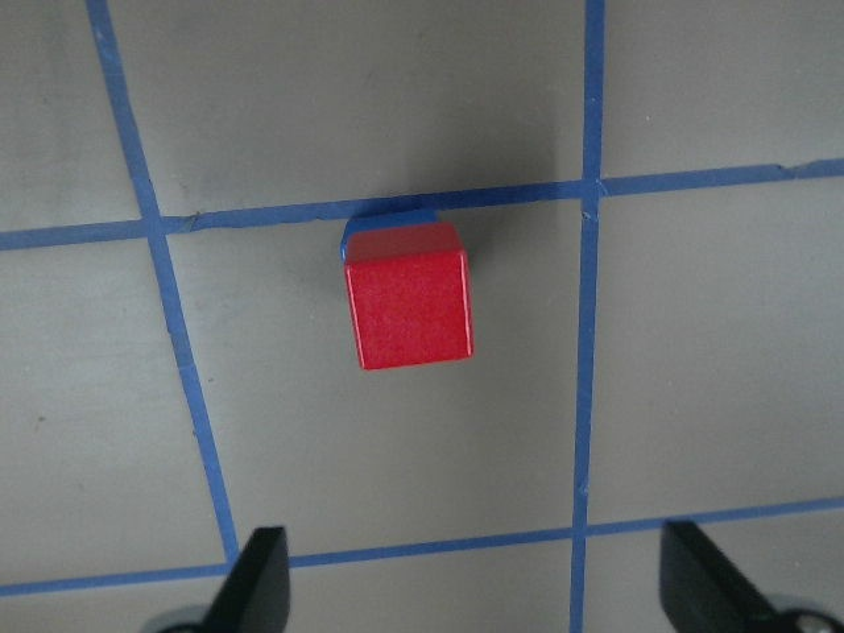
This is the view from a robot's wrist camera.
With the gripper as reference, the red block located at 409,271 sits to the left.
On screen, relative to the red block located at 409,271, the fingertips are lower.
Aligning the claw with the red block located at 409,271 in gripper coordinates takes 1.9 cm to the left and 6.8 cm up.
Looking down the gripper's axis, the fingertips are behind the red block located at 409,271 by 9.4 cm.
